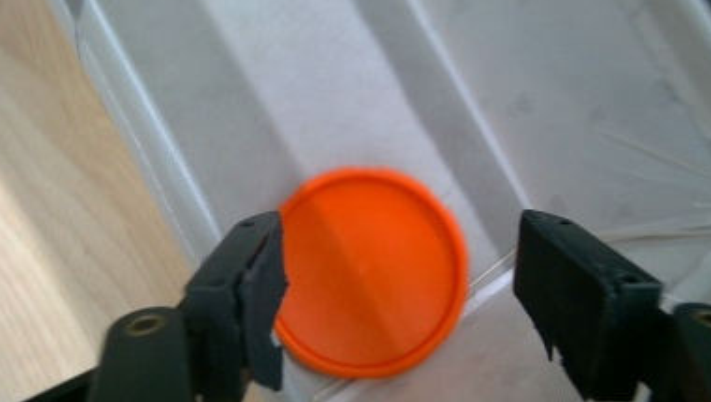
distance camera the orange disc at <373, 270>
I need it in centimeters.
Around 31.5 cm.
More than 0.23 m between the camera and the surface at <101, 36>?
Nope.
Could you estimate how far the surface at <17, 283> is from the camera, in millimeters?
Around 254 mm.
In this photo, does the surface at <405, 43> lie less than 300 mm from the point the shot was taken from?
Nope.
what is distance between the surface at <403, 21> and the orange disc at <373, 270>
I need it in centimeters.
Around 23.1 cm.
